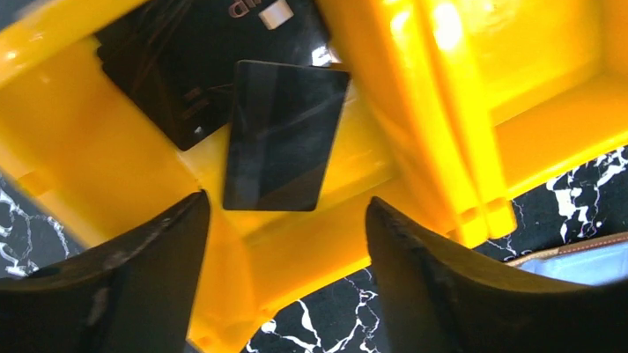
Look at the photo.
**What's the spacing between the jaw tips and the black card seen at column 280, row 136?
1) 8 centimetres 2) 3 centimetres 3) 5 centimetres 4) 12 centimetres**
3

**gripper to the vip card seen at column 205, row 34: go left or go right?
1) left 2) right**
1

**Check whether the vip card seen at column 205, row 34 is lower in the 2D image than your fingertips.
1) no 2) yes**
1

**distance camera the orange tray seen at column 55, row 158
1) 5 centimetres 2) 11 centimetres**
2

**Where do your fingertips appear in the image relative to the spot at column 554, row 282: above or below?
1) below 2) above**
2

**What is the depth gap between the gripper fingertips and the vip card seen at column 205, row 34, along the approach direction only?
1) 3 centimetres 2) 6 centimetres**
2

